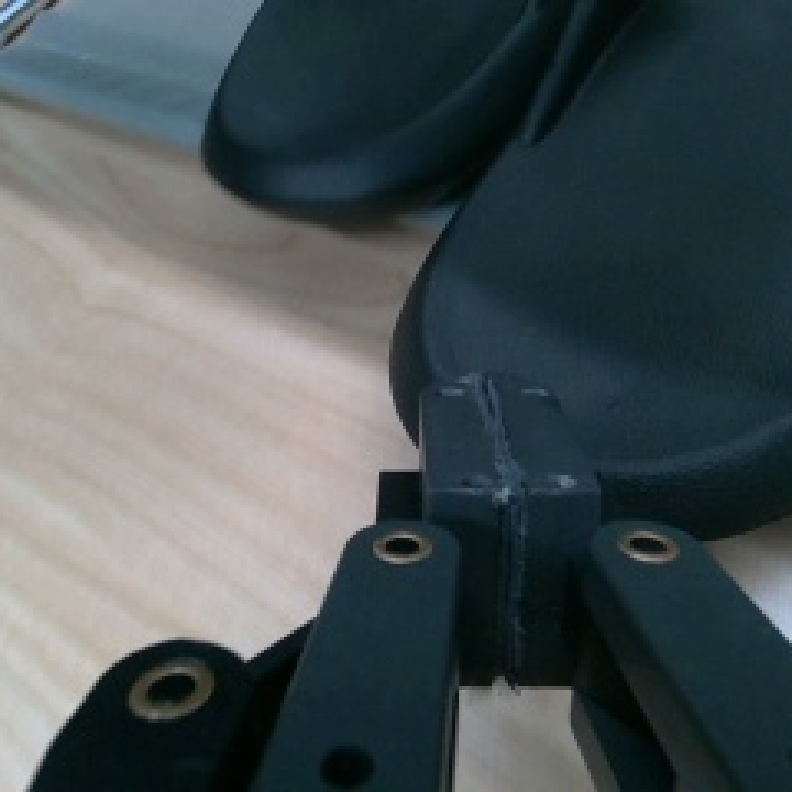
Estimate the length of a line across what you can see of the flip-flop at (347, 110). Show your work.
Physical size ≈ 7.9 cm
Edges: (212, 110), (523, 110)
Size in pixels = 523 - 212 = 311 px
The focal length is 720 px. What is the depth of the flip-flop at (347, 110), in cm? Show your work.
Depth = focal length · physical size / size in pixels = 720 · 7.9 / 311 = 18.3 cm
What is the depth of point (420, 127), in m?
0.16
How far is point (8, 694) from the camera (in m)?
0.15
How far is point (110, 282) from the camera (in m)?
0.22
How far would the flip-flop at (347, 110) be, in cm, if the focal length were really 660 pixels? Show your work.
Depth = focal length · physical size / size in pixels = 660 · 7.9 / 311 = 16.8 cm
